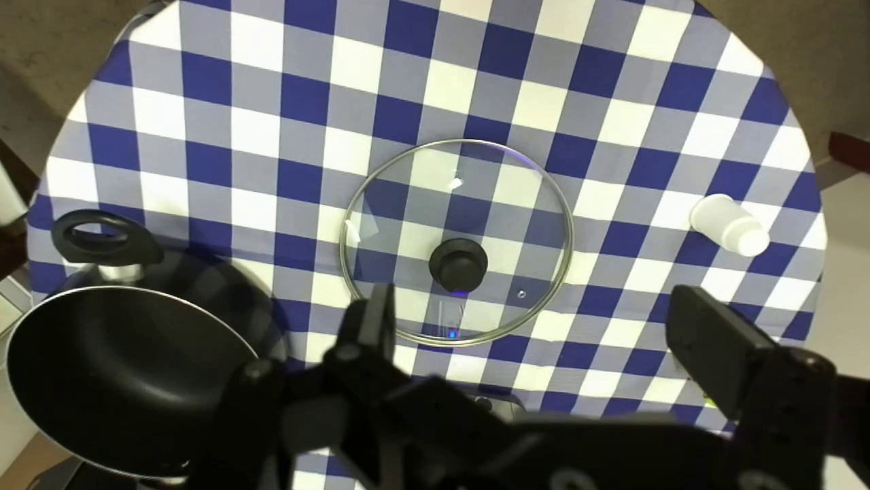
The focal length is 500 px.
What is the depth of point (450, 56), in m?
0.44
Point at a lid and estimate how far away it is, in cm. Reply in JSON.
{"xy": [457, 243], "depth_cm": 49.5}
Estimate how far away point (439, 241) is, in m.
0.53
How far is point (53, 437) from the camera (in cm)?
50.9
